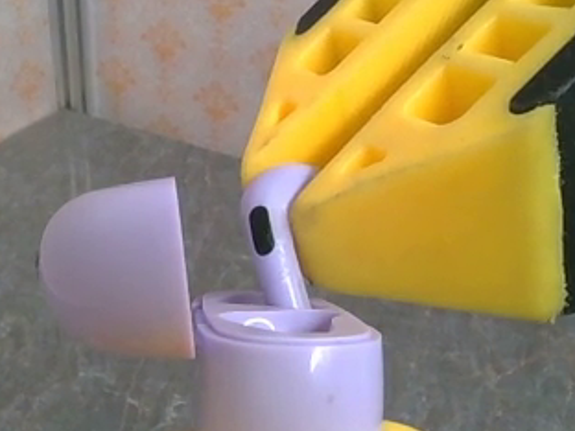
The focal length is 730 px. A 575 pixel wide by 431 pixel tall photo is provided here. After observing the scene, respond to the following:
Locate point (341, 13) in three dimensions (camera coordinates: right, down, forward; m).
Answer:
(0.010, -0.036, 0.129)

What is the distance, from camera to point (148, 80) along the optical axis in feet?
2.901

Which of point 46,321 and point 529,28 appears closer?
point 529,28

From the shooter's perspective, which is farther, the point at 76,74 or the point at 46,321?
the point at 76,74

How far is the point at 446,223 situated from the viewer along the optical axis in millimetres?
99

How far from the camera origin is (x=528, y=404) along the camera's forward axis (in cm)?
53.5

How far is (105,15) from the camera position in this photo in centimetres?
86.5

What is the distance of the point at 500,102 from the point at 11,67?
82.5 cm

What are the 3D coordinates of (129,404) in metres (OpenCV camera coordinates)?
(-0.109, 0.131, 0.501)

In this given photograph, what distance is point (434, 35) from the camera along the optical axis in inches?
4.81

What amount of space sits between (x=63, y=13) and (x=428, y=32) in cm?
81.7

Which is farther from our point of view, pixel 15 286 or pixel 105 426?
pixel 15 286

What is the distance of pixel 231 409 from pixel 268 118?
0.195ft

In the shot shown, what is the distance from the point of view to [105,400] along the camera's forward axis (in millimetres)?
502

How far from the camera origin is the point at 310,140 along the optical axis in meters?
0.117

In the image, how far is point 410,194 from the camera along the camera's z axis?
3.85 inches

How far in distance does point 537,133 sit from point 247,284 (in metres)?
0.543

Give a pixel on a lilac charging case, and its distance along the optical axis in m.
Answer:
(286,400), 0.072 m
